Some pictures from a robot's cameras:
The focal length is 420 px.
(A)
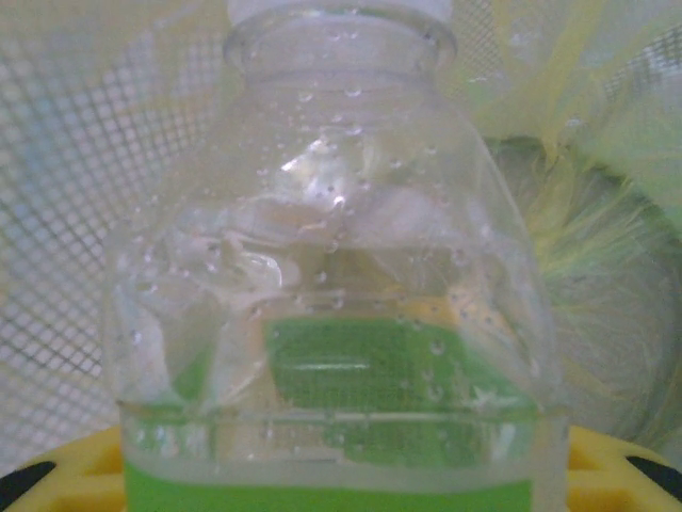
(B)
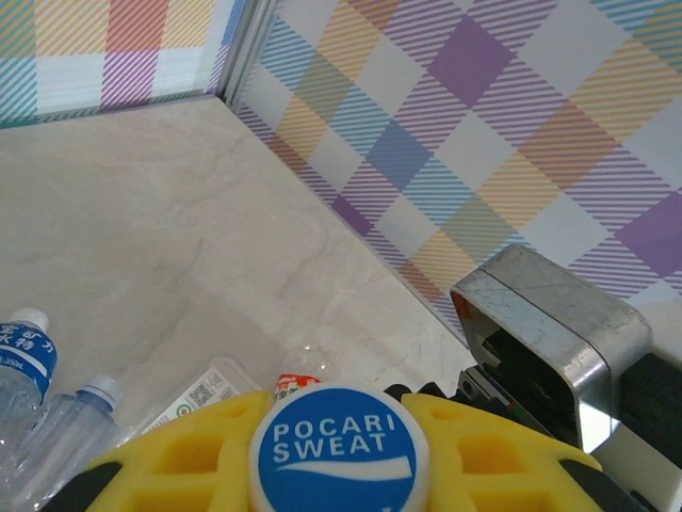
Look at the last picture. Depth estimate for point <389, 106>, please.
67 centimetres.
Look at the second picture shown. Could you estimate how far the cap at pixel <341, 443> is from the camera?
7 centimetres.
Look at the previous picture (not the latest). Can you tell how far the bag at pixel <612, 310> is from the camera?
24 centimetres.
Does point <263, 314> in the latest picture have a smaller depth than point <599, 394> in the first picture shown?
No.
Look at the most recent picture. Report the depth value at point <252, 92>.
79 centimetres.
